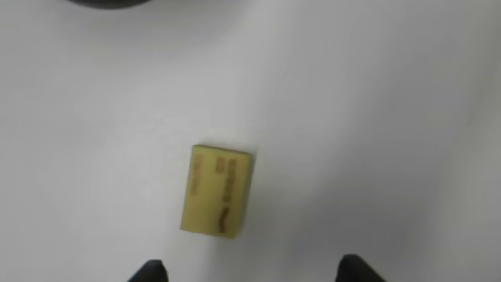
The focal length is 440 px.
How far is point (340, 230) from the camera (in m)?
0.166
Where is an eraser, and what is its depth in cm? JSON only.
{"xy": [220, 174], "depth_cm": 15.3}
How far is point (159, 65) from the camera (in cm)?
15.7
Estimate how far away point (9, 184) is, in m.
0.166
